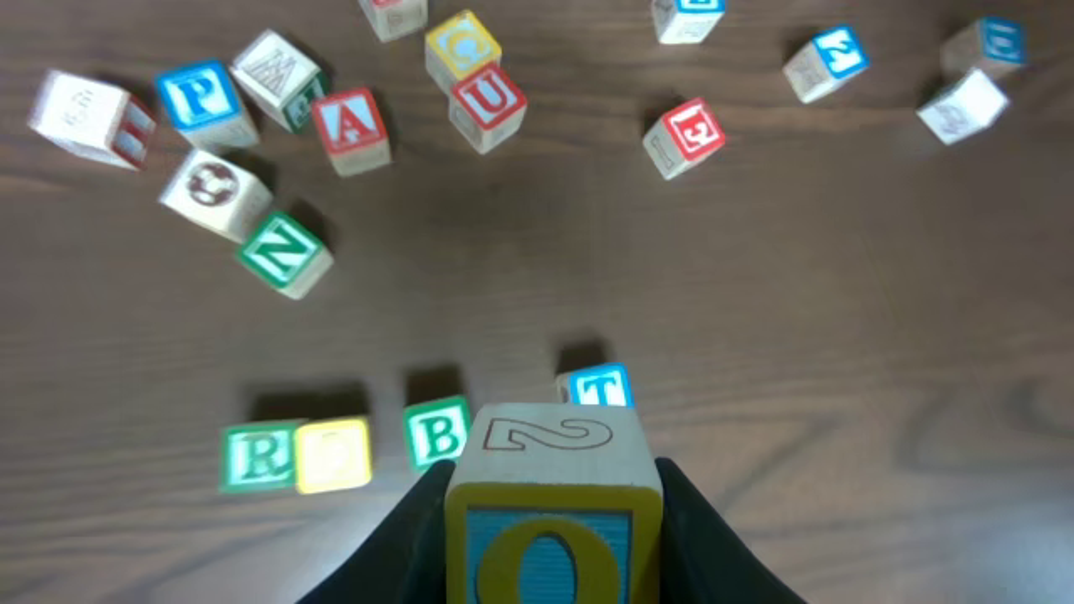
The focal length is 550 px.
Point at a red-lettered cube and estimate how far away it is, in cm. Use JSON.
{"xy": [487, 109], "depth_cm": 28.1}
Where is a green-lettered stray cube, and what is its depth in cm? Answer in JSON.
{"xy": [286, 254], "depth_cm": 25.3}
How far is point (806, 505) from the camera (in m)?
0.319
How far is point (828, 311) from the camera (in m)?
0.340
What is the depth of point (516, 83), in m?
0.320
